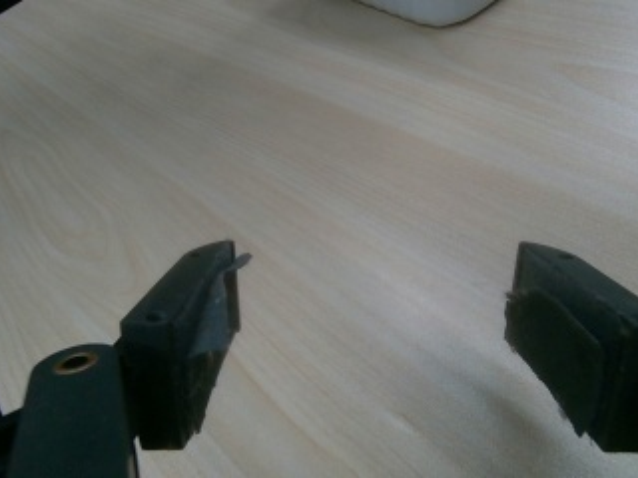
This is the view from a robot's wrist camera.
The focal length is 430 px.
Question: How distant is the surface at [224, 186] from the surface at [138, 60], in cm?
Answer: 16.1

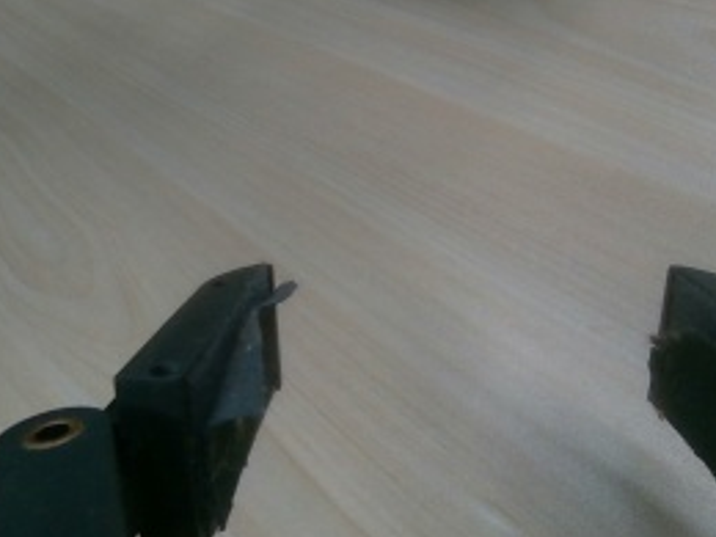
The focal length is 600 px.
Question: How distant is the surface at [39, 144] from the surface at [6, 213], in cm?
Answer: 4.0

